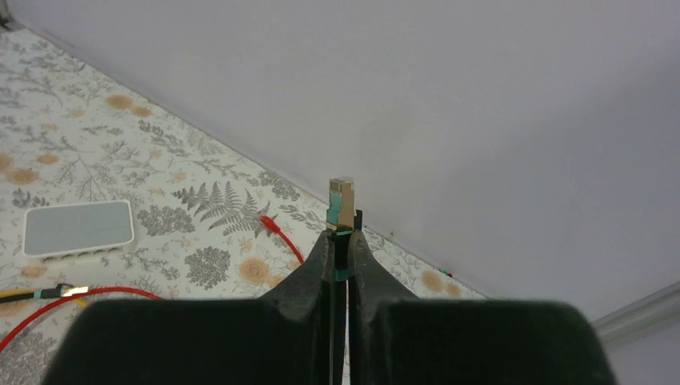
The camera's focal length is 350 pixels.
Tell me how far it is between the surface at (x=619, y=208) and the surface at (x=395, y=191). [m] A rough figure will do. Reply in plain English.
A string stretched from the surface at (x=619, y=208) to the surface at (x=395, y=191) would measure 0.30 m.

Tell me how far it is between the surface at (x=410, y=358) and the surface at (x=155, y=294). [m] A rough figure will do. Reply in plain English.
A string stretched from the surface at (x=410, y=358) to the surface at (x=155, y=294) would measure 0.45 m.

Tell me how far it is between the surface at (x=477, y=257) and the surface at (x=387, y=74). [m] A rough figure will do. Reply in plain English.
A string stretched from the surface at (x=477, y=257) to the surface at (x=387, y=74) would measure 0.33 m.

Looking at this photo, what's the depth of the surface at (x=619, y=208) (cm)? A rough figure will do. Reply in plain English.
The surface at (x=619, y=208) lies at roughly 44 cm from the camera.

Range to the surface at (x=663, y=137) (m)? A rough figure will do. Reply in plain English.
From the viewpoint of this photo, the surface at (x=663, y=137) is 0.38 m away.

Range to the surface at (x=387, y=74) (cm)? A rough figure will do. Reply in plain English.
The range from the camera to the surface at (x=387, y=74) is 45 cm.

